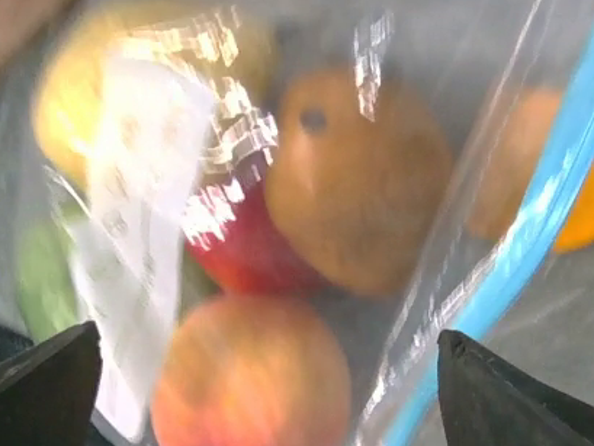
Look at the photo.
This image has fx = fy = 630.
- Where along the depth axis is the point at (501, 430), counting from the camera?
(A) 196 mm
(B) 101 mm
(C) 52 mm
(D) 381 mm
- B
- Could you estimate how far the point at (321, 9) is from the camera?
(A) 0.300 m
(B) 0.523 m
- A
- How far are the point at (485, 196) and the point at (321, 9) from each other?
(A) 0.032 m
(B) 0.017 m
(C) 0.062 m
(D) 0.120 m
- D
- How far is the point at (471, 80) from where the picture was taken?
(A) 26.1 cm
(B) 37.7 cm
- A
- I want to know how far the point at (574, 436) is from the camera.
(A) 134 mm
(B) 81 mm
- B
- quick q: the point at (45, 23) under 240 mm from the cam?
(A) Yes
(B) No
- B
